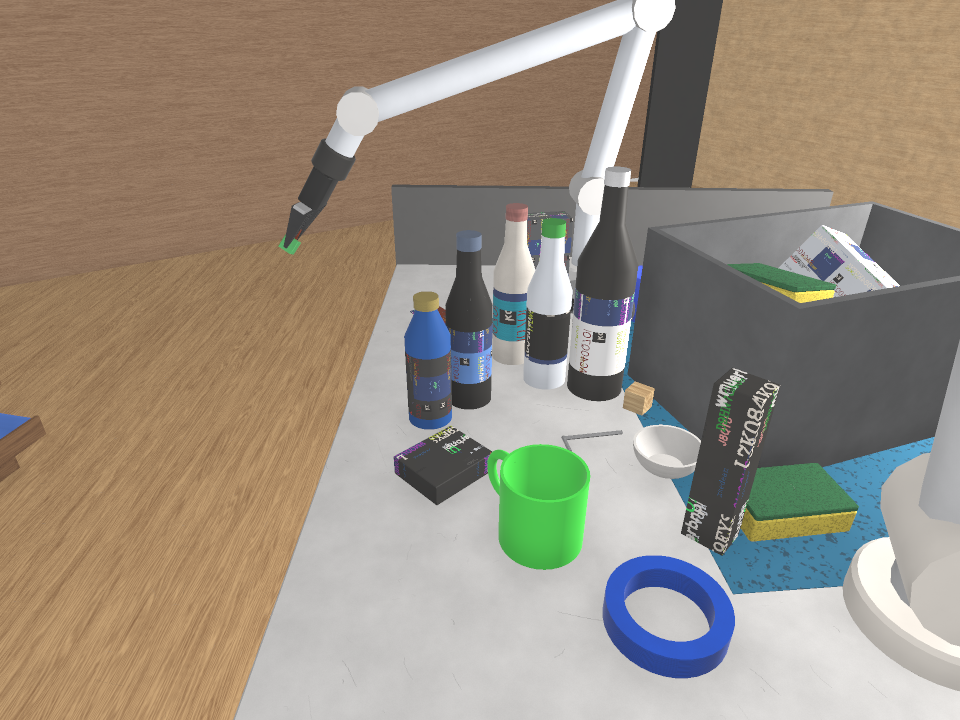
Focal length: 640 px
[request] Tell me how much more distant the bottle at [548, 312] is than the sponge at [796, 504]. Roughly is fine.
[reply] The bottle at [548, 312] sits 19 centimeters further back.
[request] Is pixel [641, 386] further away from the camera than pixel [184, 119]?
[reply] No.
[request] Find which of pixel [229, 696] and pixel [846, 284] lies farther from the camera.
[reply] Pixel [229, 696] is further away.
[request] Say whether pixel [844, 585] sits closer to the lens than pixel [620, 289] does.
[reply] Yes.
